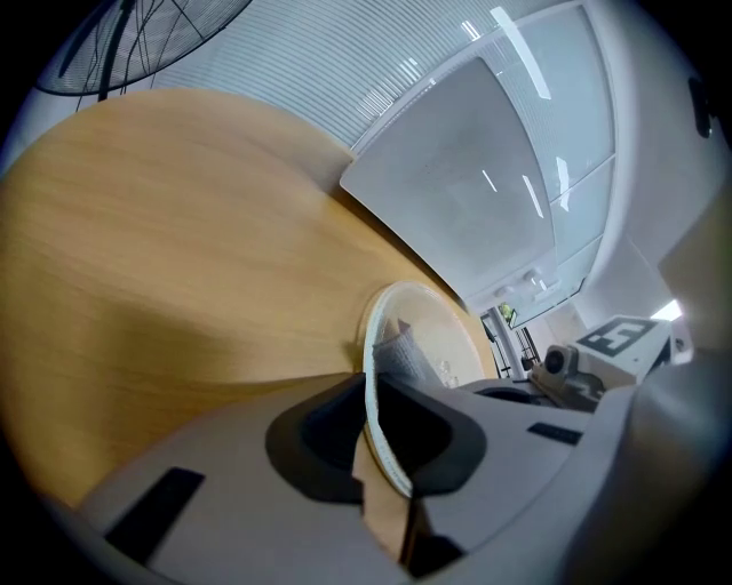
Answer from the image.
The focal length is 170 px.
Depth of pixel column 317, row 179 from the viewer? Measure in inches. 8.8 in
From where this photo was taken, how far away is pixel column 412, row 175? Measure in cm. 19.2 cm
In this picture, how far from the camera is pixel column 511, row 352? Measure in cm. 99.8 cm
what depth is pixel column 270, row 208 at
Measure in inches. 5.3 in
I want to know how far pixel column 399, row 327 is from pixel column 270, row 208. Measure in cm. 16.2 cm
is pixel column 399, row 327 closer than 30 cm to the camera Yes
